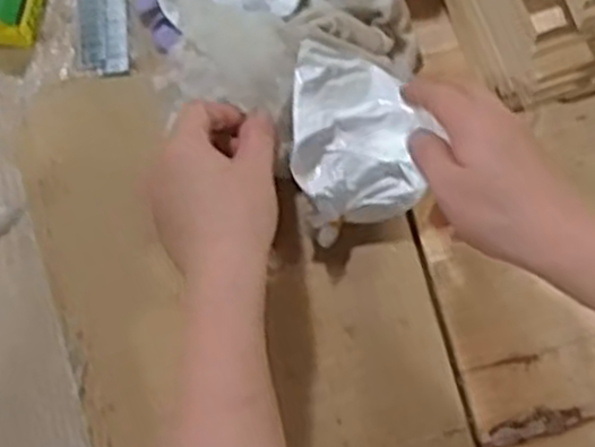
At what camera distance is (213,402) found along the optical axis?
411 mm

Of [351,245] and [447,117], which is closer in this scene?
[447,117]

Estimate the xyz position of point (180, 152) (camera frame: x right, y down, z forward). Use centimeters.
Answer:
(-6.3, -3.9, 47.4)

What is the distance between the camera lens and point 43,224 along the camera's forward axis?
22.93 inches

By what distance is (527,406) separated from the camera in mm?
522

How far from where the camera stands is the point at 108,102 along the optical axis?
608 mm

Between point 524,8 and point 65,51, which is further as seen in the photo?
point 65,51

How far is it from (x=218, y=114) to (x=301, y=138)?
0.175 feet

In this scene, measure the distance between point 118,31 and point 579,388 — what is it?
1.312 feet

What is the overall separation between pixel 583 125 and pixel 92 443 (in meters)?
0.384

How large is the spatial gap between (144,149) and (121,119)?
0.027 m

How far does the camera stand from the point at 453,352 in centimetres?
53.8

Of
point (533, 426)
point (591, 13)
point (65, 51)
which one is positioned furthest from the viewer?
point (65, 51)

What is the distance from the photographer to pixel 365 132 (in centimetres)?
54.6

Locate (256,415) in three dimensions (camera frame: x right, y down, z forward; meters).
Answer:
(-0.020, 0.096, 0.424)

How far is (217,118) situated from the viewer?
1.703 ft

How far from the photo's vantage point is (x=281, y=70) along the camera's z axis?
53.8 cm

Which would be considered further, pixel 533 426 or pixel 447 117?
pixel 533 426

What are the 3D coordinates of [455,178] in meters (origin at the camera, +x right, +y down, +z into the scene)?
(0.081, -0.023, 0.428)

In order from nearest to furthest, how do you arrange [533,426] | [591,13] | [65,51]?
[591,13] → [533,426] → [65,51]

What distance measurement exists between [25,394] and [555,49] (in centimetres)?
38.3

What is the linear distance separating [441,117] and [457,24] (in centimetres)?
15.2

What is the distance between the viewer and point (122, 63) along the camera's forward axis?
0.611 metres
